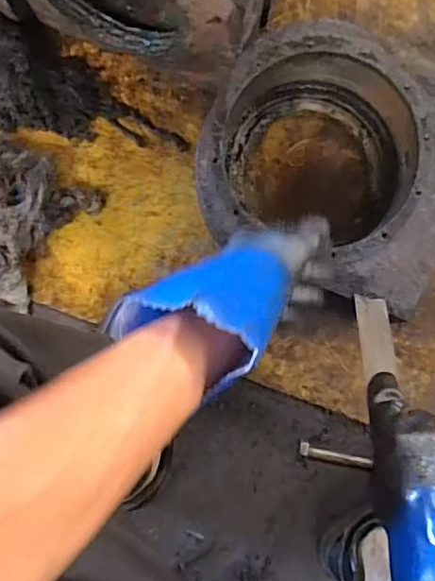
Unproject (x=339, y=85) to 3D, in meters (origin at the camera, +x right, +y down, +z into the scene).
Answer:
(0.159, -0.265, 0.730)

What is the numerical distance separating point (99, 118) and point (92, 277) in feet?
0.70

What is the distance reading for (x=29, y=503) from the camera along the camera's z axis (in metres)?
0.25

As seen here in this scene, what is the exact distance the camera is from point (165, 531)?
2.318 ft

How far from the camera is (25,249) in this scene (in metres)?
0.71

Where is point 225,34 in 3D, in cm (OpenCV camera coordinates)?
(0.9, -27.2, 60.2)

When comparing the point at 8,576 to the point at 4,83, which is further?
the point at 4,83

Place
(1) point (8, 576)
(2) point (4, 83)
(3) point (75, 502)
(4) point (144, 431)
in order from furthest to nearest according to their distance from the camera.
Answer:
(2) point (4, 83) > (4) point (144, 431) > (3) point (75, 502) > (1) point (8, 576)

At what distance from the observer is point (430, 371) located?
0.74 m

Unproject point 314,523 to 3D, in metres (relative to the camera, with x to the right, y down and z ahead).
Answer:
(0.132, 0.318, 0.727)

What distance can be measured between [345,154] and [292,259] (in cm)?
37.2

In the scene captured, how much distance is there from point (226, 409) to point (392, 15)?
58.7 cm

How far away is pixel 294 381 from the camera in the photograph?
2.419 feet

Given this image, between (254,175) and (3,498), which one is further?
(254,175)

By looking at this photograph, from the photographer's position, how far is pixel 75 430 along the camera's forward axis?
280 mm

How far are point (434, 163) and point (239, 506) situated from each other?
49.3 cm

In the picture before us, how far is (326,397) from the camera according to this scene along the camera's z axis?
729mm

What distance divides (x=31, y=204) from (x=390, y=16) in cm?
54.9

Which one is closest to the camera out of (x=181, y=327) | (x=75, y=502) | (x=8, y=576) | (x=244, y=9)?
(x=8, y=576)

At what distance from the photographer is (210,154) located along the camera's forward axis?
631mm

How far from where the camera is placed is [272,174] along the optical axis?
750 mm

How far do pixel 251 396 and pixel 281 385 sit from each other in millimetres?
44

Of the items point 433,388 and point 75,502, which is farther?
point 433,388
